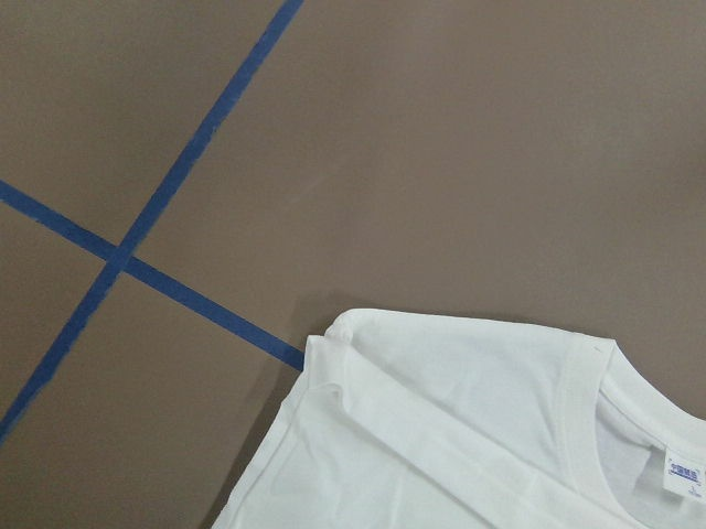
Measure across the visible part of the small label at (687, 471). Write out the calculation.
Physical size ≈ 2.3 cm
Opposite edges: (678, 494), (692, 459)
Apparent size = √((692 − 678)² + (494 − 459)²) = 38 px
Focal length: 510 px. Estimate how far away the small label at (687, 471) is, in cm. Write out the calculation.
Distance from the camera = focal length × physical size / apparent size = 510 × 2.3 / 38 = 30.9 cm
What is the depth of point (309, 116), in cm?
31.2
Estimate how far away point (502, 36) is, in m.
0.34
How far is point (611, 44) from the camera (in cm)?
35.2
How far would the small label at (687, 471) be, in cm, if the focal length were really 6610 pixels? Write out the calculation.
Distance from the camera = focal length × physical size / apparent size = 6610 × 2.3 / 38 = 400.1 cm
